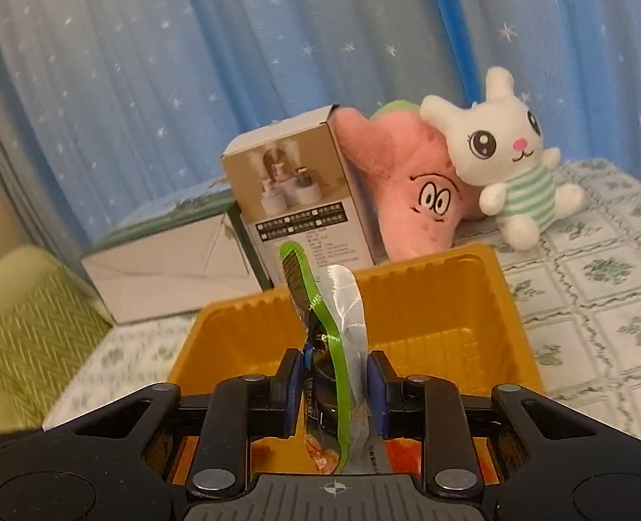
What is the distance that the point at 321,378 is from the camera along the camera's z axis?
12.3cm

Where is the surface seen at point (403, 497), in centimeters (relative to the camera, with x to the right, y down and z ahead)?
(1.2, 3.5, 5.3)

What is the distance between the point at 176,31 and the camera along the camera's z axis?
0.709 m

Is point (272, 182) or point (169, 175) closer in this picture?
point (272, 182)

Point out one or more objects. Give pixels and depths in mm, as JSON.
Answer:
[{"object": "orange tray", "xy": [496, 316], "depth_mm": 262}, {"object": "green-edged snack packet", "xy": [330, 322], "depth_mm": 123}, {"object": "green sofa", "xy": [5, 349], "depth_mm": 902}]

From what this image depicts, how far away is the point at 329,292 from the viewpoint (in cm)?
13.0

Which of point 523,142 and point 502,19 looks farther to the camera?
point 502,19

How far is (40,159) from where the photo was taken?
111.9 centimetres

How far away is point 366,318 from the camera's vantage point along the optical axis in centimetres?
35.2

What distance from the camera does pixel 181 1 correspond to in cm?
67.9

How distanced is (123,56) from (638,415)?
103.6 cm

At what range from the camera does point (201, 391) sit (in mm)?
331

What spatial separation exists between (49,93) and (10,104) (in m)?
0.235

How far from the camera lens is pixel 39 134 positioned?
40.70 inches

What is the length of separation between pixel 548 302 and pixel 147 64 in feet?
2.776

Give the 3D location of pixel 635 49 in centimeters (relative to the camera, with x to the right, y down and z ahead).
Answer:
(49.6, -33.7, 44.9)

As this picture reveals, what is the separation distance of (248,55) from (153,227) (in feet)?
1.392

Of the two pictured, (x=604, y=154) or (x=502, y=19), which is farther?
(x=604, y=154)
